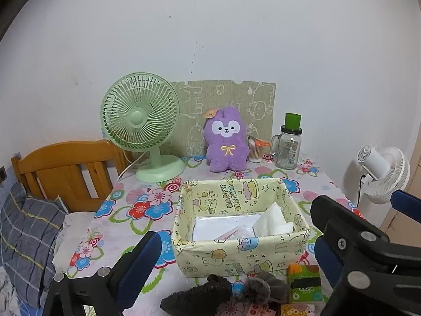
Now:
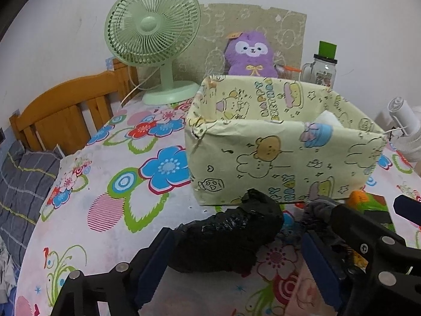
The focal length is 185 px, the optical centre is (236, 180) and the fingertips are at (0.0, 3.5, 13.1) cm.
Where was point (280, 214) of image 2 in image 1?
[229, 287]
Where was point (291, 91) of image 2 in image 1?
[248, 188]
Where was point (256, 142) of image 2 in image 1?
[211, 252]
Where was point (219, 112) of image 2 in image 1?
[196, 206]
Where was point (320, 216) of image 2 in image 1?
[253, 288]
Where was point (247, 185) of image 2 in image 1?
[211, 269]
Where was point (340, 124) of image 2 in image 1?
[282, 217]
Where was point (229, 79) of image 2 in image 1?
[201, 183]
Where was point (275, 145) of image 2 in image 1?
[222, 252]
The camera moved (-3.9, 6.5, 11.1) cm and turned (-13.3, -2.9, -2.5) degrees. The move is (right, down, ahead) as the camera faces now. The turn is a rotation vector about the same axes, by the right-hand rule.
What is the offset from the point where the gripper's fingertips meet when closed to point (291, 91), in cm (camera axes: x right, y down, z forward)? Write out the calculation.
Same point in image 1: (248, 188)
Lens distortion: too large to triangulate
Depth by eye ~ 24.5 cm
Right of the camera ~ 8.1 cm
Down from the camera ~ -13.2 cm
Offset = (right, down, depth) - fingertips = (8.1, -13.2, 24.5) - (0.0, 3.5, 13.1) = (8.1, -16.7, 11.4) cm
Would closing now pinch that exact spot? no
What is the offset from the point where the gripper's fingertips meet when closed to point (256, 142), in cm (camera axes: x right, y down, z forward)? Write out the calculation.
Same point in image 1: (211, 252)
Lens distortion: too large to triangulate
Depth by eye ~ 13.1 cm
Right of the camera = (x - centre x) * depth / focal length = (256 - 236) * 13.1 / 185 = 1.4 cm
Down from the camera = (y - centre y) * depth / focal length = (142 - 180) * 13.1 / 185 = -2.7 cm
Offset = (right, down, depth) - fingertips = (1.4, -2.7, 13.1) - (0.0, 3.5, 13.1) = (1.4, -6.2, 0.0) cm
Would closing now pinch that exact spot? no
